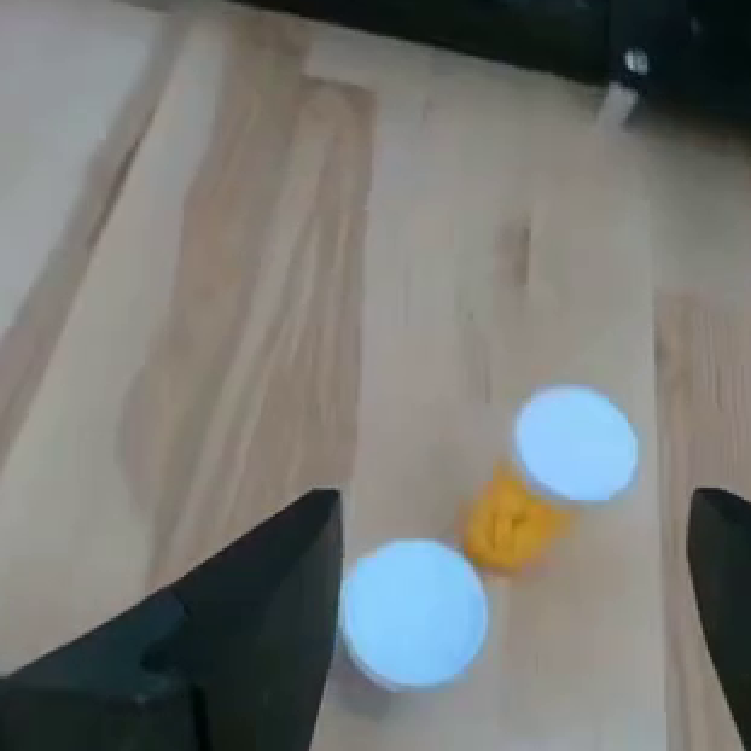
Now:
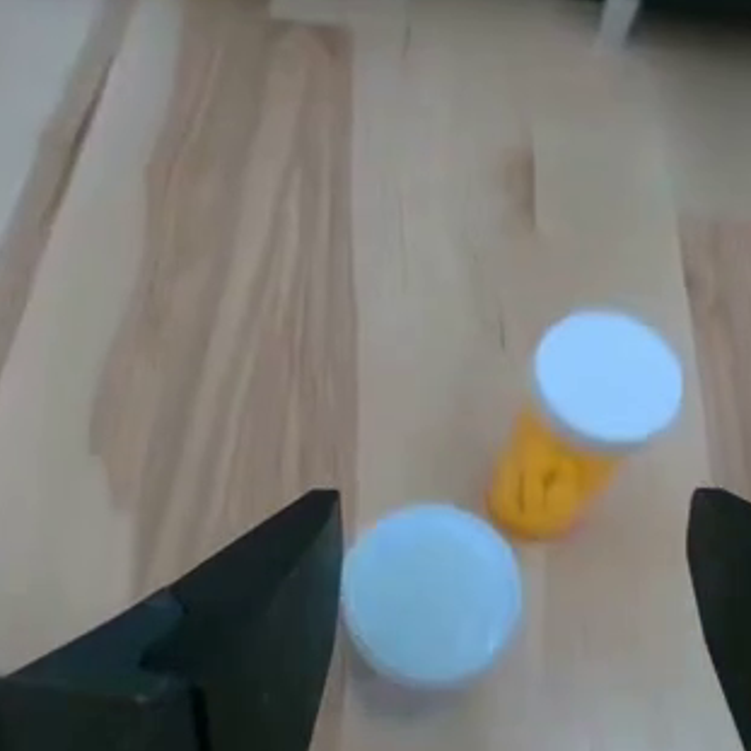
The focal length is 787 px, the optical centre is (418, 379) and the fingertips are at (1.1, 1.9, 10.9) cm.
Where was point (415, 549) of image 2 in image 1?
[402, 578]
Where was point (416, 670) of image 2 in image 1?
[397, 676]
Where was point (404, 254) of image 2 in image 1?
[407, 306]
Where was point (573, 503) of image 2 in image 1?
[537, 544]
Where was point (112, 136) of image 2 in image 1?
[155, 168]
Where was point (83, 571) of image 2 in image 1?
[103, 567]
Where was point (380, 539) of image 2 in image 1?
[371, 568]
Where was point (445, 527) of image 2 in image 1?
[426, 560]
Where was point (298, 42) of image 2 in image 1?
[327, 100]
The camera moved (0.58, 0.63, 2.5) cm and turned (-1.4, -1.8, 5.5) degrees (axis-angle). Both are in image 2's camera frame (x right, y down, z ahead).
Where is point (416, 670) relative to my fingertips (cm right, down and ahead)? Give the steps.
In image 1: (397, 676)
Lens distortion: small
With the camera's turn undone = (397, 676) rotated by (1.4, 1.8, -5.5) degrees = (449, 654)
Disparity in x = 449 - 416 = 33 px
Pixels from centre = 449 - 418 = 31 px
Depth = (focal length * move right - pixels from centre * move ahead) / disparity = (787 * 0.58 - 31 * 2.5) / 33 = (456.46 - 77.5) / 33 = 378.96 / 33 = 11.5 cm
Right of the camera = (x - centre x) * depth / focal length = (416 - 418) * 11.5 / 787 = 0.0 cm
Down from the camera = (y - centre y) * depth / focal length = (670 - 379) * 11.5 / 787 = 4.3 cm
Offset = (right, down, depth) - fingertips = (0.0, 4.3, 11.5) - (1.1, 1.9, 10.9) = (-1.1, 2.4, 0.6) cm
Would the fingertips close on that exact spot? no
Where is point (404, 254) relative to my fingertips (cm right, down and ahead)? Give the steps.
In image 1: (407, 306)
Lens distortion: small
With the camera's turn undone = (407, 306) rotated by (1.4, 1.8, -5.5) degrees = (424, 287)
Disparity in y = 287 - 254 = 33 px
Pixels from centre = 287 - 379 = -92 px
Depth = (focal length * move down - pixels from centre * move ahead) / disparity = (787 * 0.63 - (-92) * 2.5) / 33 = (495.81 - (-230)) / 33 = 725.81 / 33 = 22.0 cm
Right of the camera = (x - centre x) * depth / focal length = (404 - 418) * 22.0 / 787 = -0.4 cm
Down from the camera = (y - centre y) * depth / focal length = (254 - 379) * 22.0 / 787 = -3.5 cm
Offset = (right, down, depth) - fingertips = (-0.4, -3.5, 22.0) - (1.1, 1.9, 10.9) = (-1.5, -5.4, 11.1) cm
Would the fingertips close on that exact spot? no
